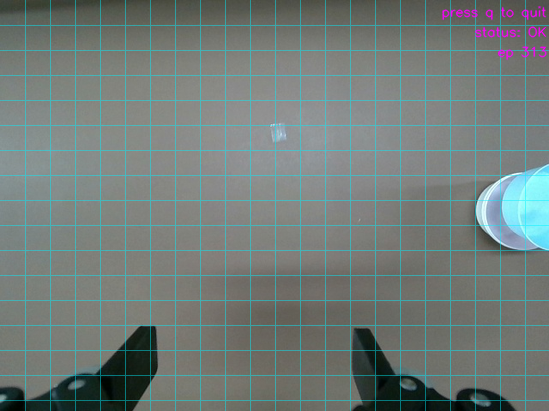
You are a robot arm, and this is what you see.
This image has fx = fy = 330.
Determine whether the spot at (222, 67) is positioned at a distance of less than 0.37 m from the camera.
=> No
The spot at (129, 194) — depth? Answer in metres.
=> 0.600 m
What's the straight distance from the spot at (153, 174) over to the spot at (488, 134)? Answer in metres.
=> 0.576 m
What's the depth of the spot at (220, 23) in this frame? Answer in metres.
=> 0.573 m
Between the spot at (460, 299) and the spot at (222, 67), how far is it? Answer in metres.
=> 0.570 m
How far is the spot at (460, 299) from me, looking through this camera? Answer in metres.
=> 0.560 m
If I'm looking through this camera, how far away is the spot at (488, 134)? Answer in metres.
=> 0.546 m
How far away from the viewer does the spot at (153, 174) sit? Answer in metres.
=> 0.594 m
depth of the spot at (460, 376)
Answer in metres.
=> 0.564 m
